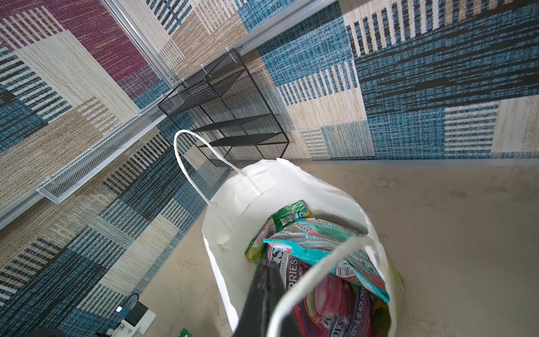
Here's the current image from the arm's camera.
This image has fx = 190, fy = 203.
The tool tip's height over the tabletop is 12 inches.
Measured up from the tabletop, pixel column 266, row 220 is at 6 inches.
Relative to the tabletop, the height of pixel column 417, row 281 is 0 inches.
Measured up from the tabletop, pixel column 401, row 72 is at 8 inches.
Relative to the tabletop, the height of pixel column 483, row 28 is 9 inches.
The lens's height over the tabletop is 16 inches.
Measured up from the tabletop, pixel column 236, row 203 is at 9 inches.
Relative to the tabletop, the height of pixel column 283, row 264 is 6 inches.
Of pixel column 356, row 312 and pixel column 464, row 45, pixel column 356, row 312 is lower.
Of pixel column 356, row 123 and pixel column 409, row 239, pixel column 409, row 239 is lower.
